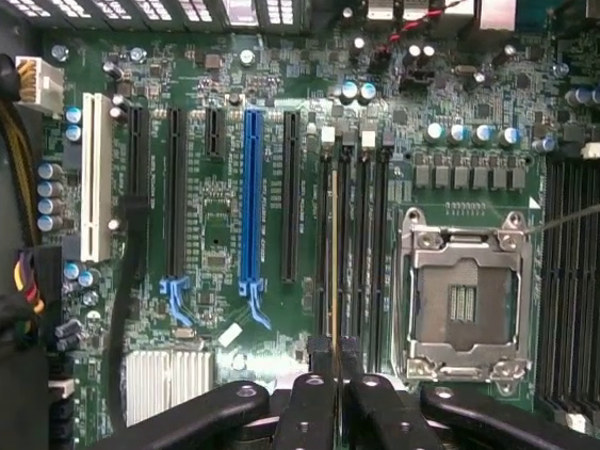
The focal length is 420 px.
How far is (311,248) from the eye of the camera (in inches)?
9.01

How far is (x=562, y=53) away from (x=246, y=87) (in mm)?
174

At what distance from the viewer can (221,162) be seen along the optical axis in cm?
22.7

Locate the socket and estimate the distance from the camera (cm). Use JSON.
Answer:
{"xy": [461, 296], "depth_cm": 22.8}

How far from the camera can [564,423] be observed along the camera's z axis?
21.5 centimetres

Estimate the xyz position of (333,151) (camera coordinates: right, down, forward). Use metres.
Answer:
(0.018, -0.039, 0.224)

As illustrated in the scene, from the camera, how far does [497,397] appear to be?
9.16 inches

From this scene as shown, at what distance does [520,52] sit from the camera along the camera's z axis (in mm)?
225

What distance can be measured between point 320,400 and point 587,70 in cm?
23.6

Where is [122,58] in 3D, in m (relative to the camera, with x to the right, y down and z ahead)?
(-0.096, -0.090, 0.225)

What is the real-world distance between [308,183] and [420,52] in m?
0.090

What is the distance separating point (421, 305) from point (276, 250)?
0.277 ft

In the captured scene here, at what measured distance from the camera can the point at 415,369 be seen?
0.744 ft

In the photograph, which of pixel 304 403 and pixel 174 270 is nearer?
pixel 304 403

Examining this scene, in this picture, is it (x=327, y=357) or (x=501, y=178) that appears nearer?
(x=327, y=357)

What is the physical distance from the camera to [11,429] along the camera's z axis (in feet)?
0.601

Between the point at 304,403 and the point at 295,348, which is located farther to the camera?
the point at 295,348

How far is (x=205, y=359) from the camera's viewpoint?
0.227 metres

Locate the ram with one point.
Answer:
[335, 259]
